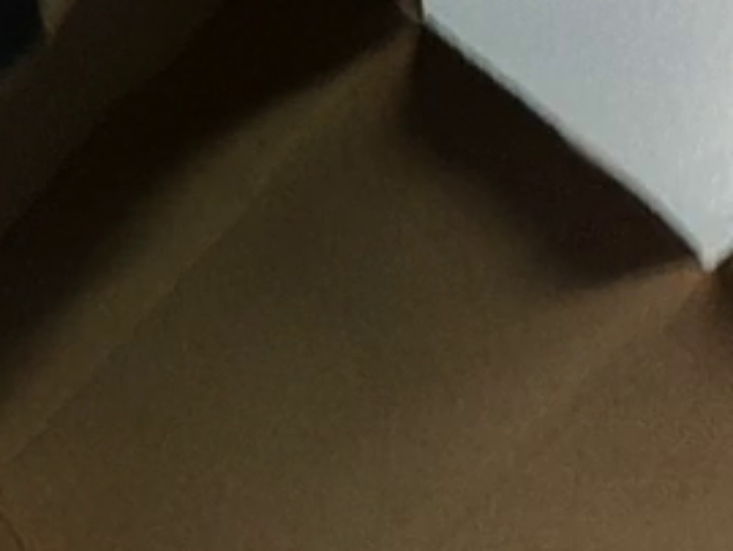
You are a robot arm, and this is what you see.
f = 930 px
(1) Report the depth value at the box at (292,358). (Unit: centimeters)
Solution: About 22.1 cm.
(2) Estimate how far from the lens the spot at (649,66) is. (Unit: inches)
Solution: Around 8.0 in.
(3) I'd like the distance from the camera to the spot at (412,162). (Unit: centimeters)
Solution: Its depth is about 21.9 cm.
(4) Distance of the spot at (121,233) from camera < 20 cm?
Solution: No.
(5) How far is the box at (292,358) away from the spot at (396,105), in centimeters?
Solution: 6.6 cm
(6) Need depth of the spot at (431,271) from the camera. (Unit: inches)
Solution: I'd estimate 8.4 in.
